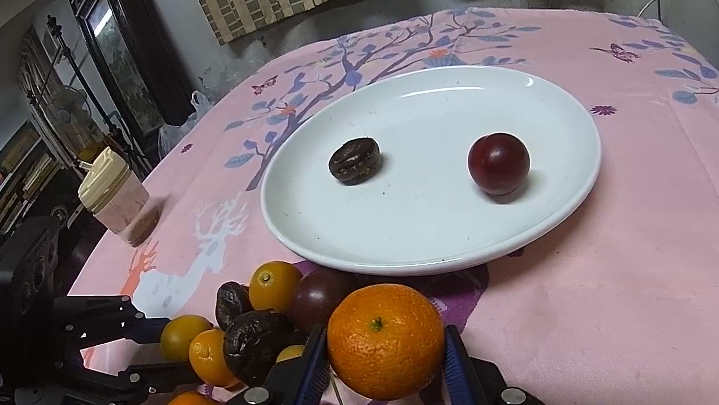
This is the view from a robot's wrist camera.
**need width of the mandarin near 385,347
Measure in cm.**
4.1 cm

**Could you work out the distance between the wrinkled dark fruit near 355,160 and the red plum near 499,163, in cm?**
11.0 cm

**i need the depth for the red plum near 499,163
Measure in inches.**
7.1 in

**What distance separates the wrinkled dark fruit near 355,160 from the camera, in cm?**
24.1 cm

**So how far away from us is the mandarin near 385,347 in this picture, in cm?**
10.3 cm

